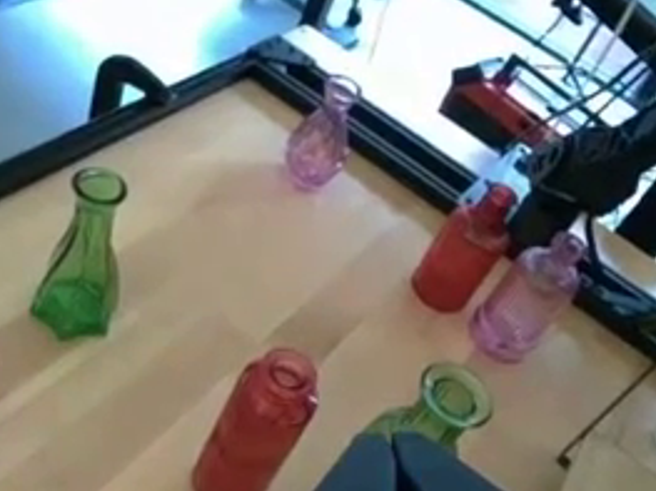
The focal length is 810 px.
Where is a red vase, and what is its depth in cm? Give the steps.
Pixel: (270, 405)
Endpoints: (221, 413), (290, 448)
Apparent span = sqrt((290 - 221)^2 + (448 - 413)^2) = 77 px
True span ≈ 4.7 cm
Distance from the camera = focal length * true span / apparent span = 810 * 4.7 / 77 = 49.4 cm
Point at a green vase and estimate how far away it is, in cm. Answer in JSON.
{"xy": [78, 292], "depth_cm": 58.3}
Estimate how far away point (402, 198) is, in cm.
87.0
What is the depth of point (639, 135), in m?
0.693
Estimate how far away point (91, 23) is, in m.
2.411
